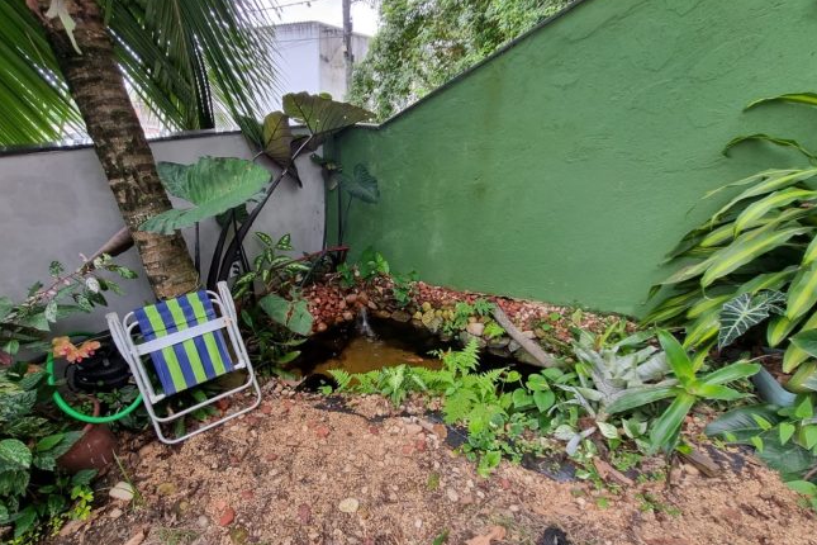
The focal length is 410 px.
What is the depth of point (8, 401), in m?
1.02
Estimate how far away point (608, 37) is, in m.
1.47
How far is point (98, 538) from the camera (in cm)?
112.4
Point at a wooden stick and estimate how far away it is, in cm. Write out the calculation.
Location: (523, 340)
Endpoints: (494, 311), (554, 366)
Size in the image = √((554 - 494)² + (366 - 311)²) = 81 px
Physical size ≈ 36.1 cm
Distance = focal length × physical size / size in the image = 410 × 36.1 / 81 = 182.7 cm
